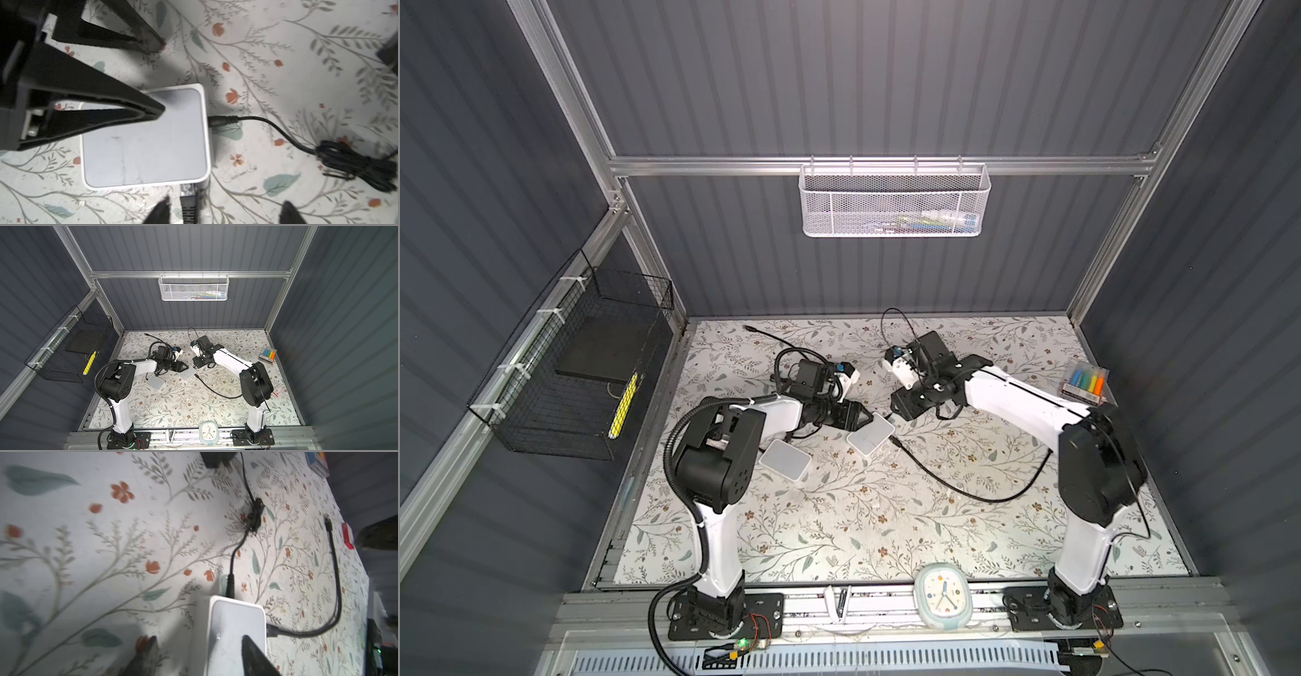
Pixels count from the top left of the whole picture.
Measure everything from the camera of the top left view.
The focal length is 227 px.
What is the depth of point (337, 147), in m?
0.172
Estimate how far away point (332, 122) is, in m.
0.185
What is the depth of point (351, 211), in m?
0.179
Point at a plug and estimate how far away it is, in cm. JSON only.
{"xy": [190, 201], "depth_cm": 17.8}
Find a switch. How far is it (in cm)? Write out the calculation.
Pixel: (144, 139)
Edges: (80, 143), (209, 131)
Apparent size = √((209 − 80)² + (143 − 131)²) = 130 px
Actual size ≈ 10.3 cm
Depth = focal length × actual size / apparent size = 227 × 10.3 / 130 = 18.0 cm
